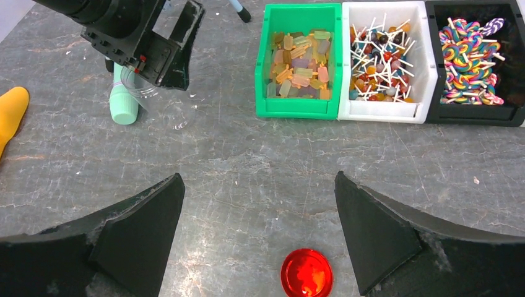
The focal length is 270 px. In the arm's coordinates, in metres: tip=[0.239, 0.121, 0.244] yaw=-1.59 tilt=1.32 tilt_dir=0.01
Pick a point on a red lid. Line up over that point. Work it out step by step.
Red lid: pixel (307, 278)
Spot straight below the gripper: (280, 233)
Gap right in the picture ≈ 0.032 m
Gap up in the picture ≈ -0.055 m
Picture right, in the arm's axes = (cos(yaw), sin(yaw)) = (cos(-1.59), sin(-1.59)) = (-0.019, -1.000)
Picture up, in the arm's axes = (-sin(yaw), cos(yaw)) = (1.000, -0.019)
Move = gap right * picture right + gap up * picture up = 0.032 * (-0.019, -1.000) + (-0.055) * (1.000, -0.019) = (-0.056, -0.031) m
New position = tip + move = (0.239, 0.121) + (-0.056, -0.031) = (0.183, 0.090) m
Length of the move = sqrt((-0.056)^2 + (-0.031)^2) = 0.064 m
Already lined up (within 0.02 m)? 0.064 >= 0.02, so no
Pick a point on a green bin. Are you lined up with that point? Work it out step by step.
Green bin: pixel (288, 18)
Spot straight below the gripper: (280, 233)
Gap right in the picture ≈ 0.027 m
Gap up in the picture ≈ 0.333 m
Picture right, in the arm's axes = (cos(yaw), sin(yaw)) = (cos(-1.59), sin(-1.59)) = (-0.019, -1.000)
Picture up, in the arm's axes = (-sin(yaw), cos(yaw)) = (1.000, -0.019)
Move = gap right * picture right + gap up * picture up = 0.027 * (-0.019, -1.000) + 0.333 * (1.000, -0.019) = (0.332, -0.033) m
New position = tip + move = (0.239, 0.121) + (0.332, -0.033) = (0.571, 0.088) m
Length of the move = sqrt(0.332^2 + (-0.033)^2) = 0.334 m
Lined up (within 0.02 m)? 0.334 >= 0.02, so no
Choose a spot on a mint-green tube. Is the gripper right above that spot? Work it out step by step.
Mint-green tube: pixel (122, 102)
Spot straight below the gripper: (280, 233)
Gap right in the picture ≈ -0.248 m
Gap up in the picture ≈ 0.202 m
Picture right, in the arm's axes = (cos(yaw), sin(yaw)) = (cos(-1.59), sin(-1.59)) = (-0.019, -1.000)
Picture up, in the arm's axes = (-sin(yaw), cos(yaw)) = (1.000, -0.019)
Move = gap right * picture right + gap up * picture up = -0.248 * (-0.019, -1.000) + 0.202 * (1.000, -0.019) = (0.207, 0.244) m
New position = tip + move = (0.239, 0.121) + (0.207, 0.244) = (0.446, 0.365) m
Length of the move = sqrt(0.207^2 + 0.244^2) = 0.320 m
Lined up (within 0.02 m)? 0.320 >= 0.02, so no
